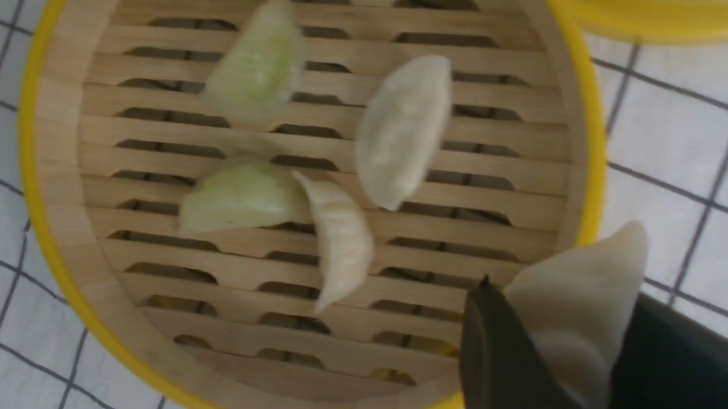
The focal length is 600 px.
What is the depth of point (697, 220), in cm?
26.0
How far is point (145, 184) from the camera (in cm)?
27.6
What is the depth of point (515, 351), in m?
0.089
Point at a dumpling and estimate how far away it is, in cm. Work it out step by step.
Position in the image: (406, 115)
Edge pixels: (370, 199), (435, 55)
Size in the image = √((435 - 370)² + (199 - 55)²) = 158 px
Physical size ≈ 6.1 cm
Distance from the camera = focal length × physical size / size in the image = 600 × 6.1 / 158 = 23.2 cm
